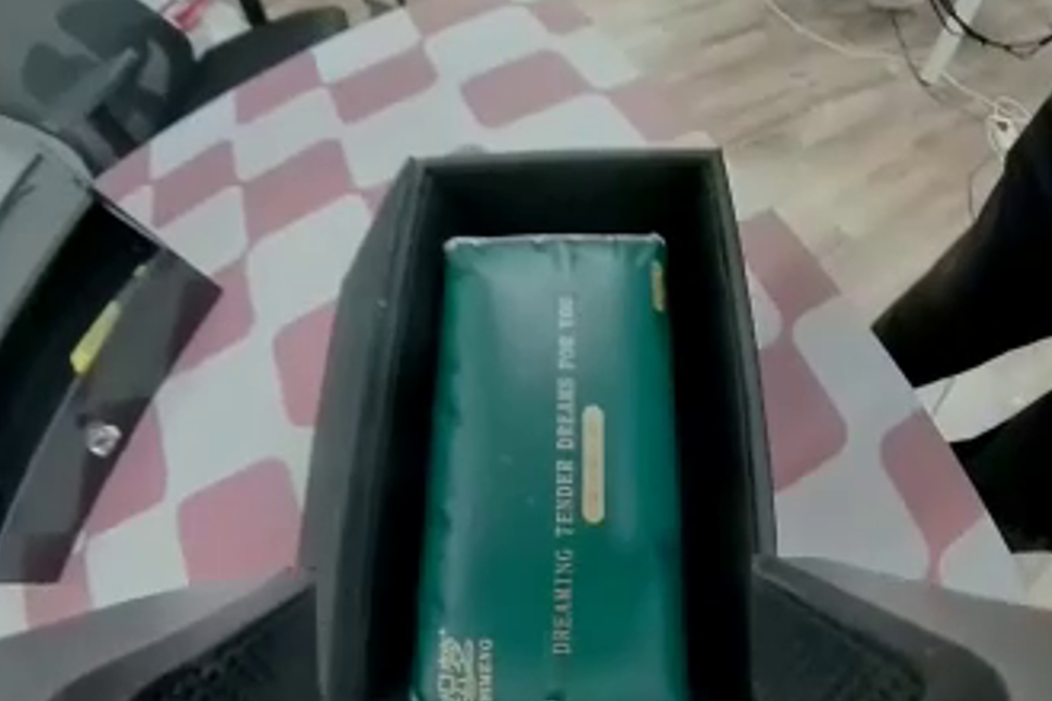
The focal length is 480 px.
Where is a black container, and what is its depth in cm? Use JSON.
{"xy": [372, 446], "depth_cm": 13.9}
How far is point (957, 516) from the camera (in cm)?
18.7
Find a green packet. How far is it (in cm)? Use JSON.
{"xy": [551, 577], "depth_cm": 12.6}
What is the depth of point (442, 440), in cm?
14.4
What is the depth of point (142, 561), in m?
0.217
